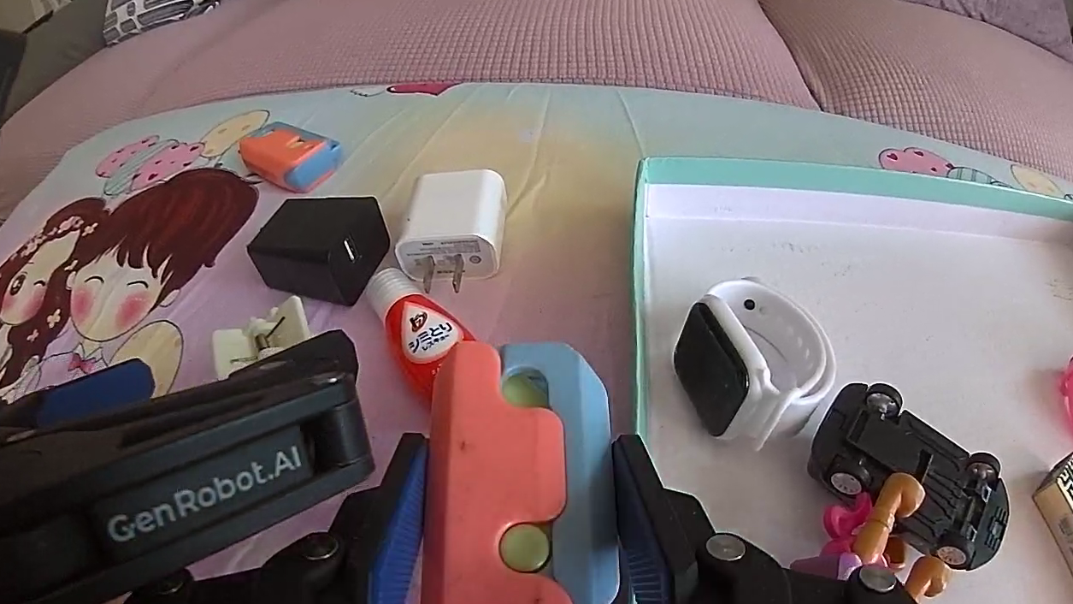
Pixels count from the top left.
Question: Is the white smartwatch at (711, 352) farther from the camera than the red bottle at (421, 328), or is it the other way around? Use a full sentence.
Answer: Seen from the camera, of the white smartwatch at (711, 352) and the red bottle at (421, 328) the further one is the red bottle.

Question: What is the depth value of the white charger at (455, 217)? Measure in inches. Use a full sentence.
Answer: The camera is separated from the white charger at (455, 217) by 8.3 inches.

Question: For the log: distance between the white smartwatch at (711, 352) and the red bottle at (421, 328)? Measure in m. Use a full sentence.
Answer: The direct distance between the white smartwatch at (711, 352) and the red bottle at (421, 328) works out to 0.097 metres.

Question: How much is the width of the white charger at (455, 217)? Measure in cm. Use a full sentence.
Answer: Edge to edge, the white charger at (455, 217) spans 4.2 centimetres.

